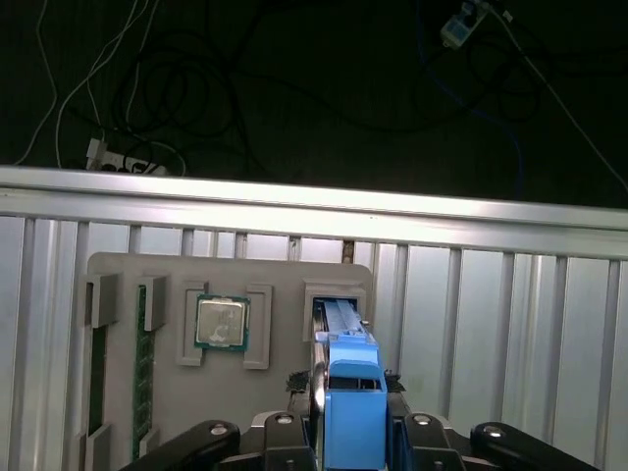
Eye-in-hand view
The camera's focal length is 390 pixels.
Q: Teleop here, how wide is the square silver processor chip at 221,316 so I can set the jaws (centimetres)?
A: 3.3 centimetres or so.
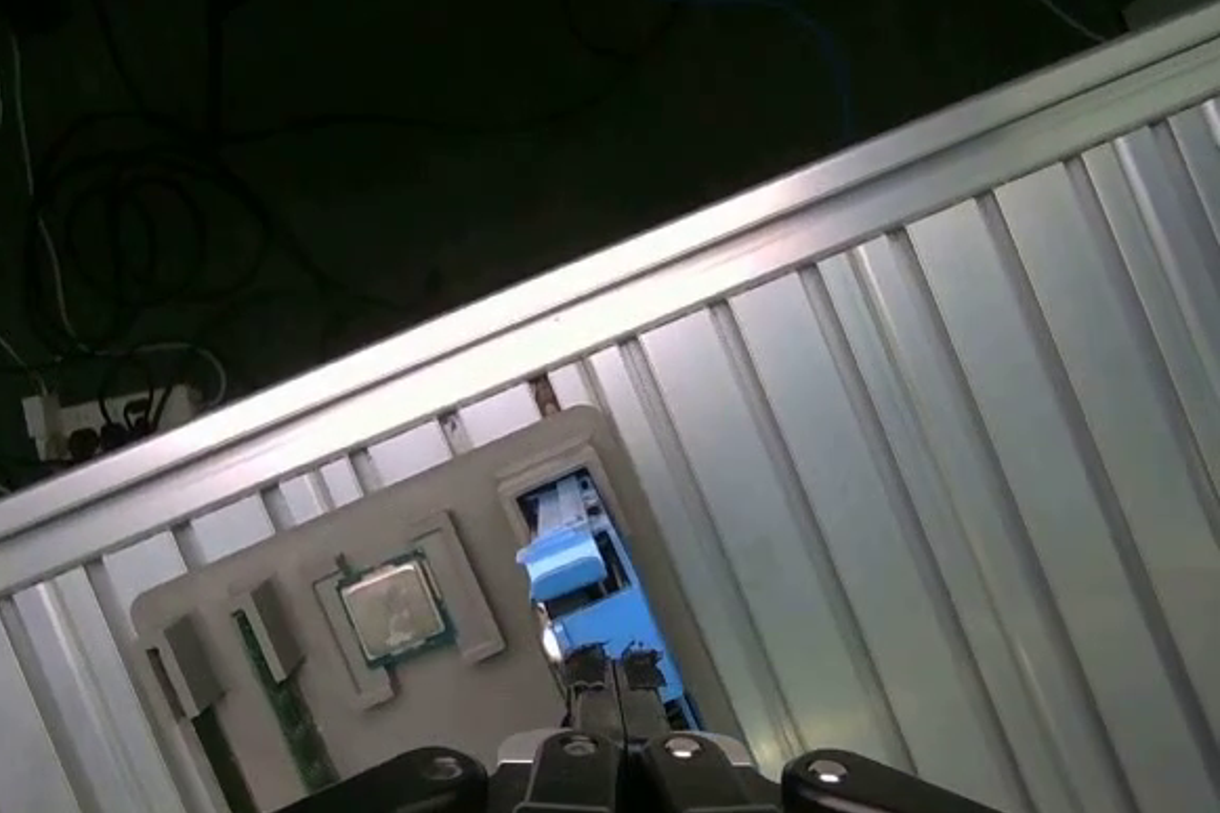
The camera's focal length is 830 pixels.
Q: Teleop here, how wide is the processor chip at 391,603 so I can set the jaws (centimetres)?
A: 3.3 centimetres or so.
